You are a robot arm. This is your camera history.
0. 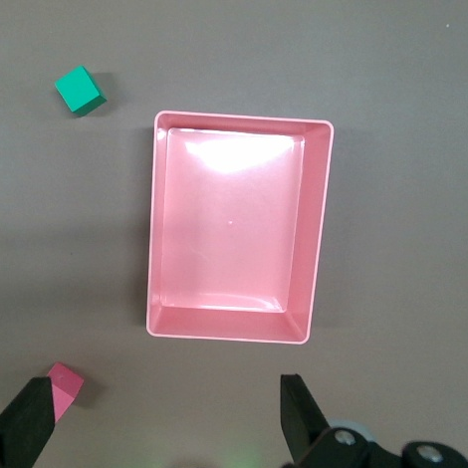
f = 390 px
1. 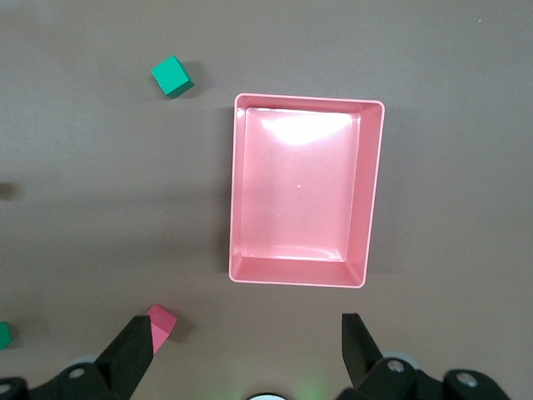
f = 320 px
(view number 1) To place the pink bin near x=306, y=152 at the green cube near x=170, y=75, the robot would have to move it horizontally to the left in the image.
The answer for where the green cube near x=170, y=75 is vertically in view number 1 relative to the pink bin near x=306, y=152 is up.
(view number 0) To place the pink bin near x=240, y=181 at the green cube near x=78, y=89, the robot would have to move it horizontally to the left in the image.
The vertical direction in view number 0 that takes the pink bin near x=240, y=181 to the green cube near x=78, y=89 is up.
